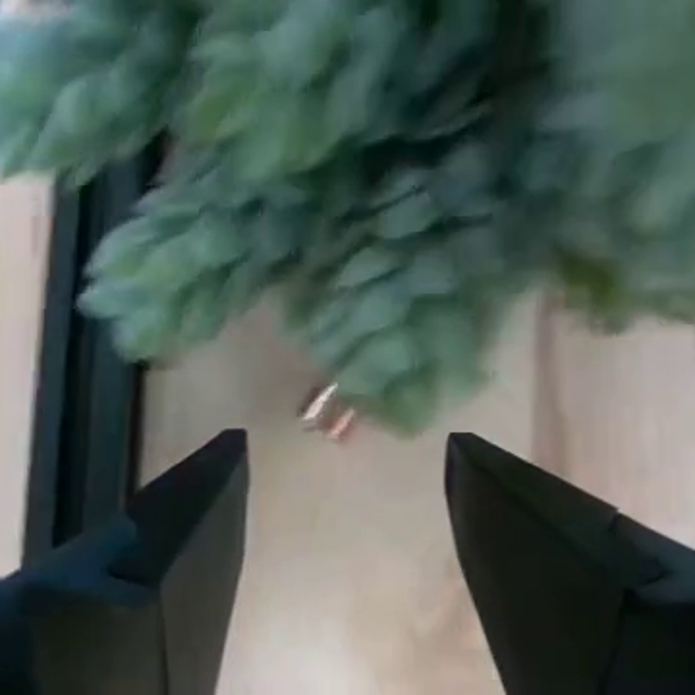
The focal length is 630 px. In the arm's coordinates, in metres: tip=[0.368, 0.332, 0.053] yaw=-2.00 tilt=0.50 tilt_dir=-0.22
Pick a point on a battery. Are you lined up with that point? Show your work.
Battery: pixel (327, 410)
Where the gripper would land: (359, 457)
Error right in the picture ≈ -0.009 m
Error up in the picture ≈ 0.011 m
Picture right, in the arm's axes = (cos(yaw), sin(yaw)) = (cos(-2.00), sin(-2.00)) = (-0.416, -0.909)
Picture up, in the arm's axes = (-sin(yaw), cos(yaw)) = (0.909, -0.416)
Move = error right × picture right + error up × picture up = -0.009 × (-0.416, -0.909) + 0.011 × (0.909, -0.416) = (0.014, 0.004) m
New position = tip + move = (0.368, 0.332) + (0.014, 0.004) = (0.382, 0.336) m
Length of the move = √(0.014² + 0.004²) = 0.015 m
Lined up (within 0.02 m)? 0.015 < 0.02, so yes
